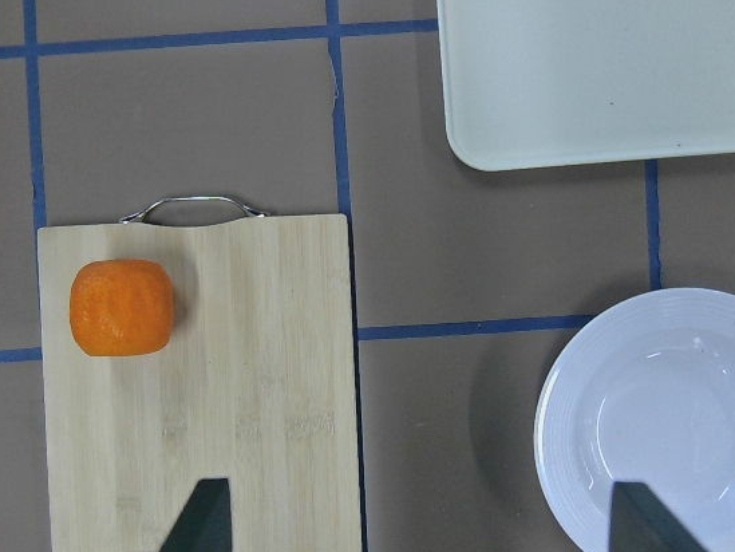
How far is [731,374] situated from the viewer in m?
0.480

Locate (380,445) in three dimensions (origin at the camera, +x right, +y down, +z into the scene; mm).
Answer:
(10, 134, 487)

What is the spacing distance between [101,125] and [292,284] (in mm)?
200

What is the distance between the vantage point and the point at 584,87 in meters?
0.490

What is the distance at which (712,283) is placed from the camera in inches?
19.43

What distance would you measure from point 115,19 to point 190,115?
0.098 metres

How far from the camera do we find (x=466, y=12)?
1.611 feet

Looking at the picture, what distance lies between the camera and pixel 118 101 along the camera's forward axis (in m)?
0.491

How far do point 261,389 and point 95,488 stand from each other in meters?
0.151

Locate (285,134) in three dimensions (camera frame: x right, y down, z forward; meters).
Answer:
(-0.065, -0.111, 0.491)

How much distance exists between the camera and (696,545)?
0.379ft

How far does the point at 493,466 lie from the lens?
0.489 metres

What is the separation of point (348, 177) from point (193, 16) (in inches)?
6.98

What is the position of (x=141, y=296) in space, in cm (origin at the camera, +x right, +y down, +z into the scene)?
(-15.3, 1.4, 41.5)

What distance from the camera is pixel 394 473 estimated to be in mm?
487

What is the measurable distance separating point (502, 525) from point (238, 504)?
0.207 m

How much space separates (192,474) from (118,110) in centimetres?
29.2

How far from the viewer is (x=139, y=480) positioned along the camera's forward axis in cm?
47.4
